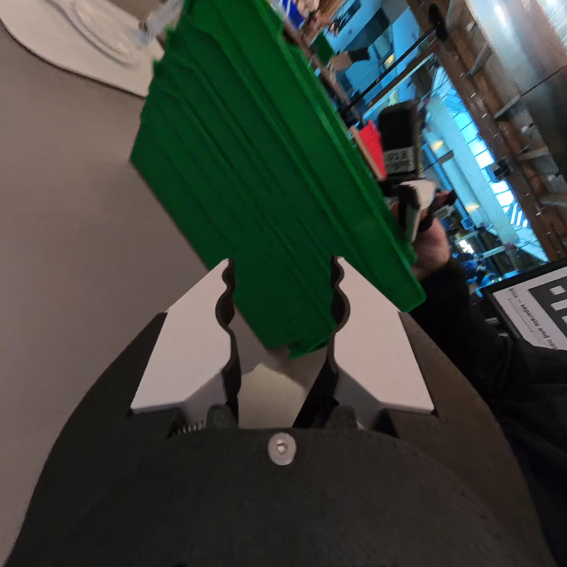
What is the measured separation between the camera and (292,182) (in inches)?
7.37

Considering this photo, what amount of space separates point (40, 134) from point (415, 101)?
374mm

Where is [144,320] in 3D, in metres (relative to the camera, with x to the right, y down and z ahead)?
(-0.118, 0.031, 0.201)

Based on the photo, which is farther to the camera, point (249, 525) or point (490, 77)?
point (490, 77)

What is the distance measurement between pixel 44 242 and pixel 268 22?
0.703 feet

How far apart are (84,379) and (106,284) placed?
0.073 metres

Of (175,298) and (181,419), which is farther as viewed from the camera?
(175,298)

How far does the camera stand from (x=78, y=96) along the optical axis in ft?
0.813

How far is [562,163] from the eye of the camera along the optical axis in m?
3.032

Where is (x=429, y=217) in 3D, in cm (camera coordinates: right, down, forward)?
(16.6, -7.5, 27.0)

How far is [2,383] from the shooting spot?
13.2 cm

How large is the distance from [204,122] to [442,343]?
0.471 meters

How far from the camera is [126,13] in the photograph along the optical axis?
0.379 meters

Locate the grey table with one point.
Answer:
[61,214]

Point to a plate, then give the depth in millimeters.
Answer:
[76,40], 274 millimeters

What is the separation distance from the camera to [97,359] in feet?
0.547

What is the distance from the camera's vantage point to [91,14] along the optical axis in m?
0.301

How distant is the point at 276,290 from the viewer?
24.0 cm

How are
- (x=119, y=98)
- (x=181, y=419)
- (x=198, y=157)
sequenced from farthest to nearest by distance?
(x=119, y=98), (x=198, y=157), (x=181, y=419)
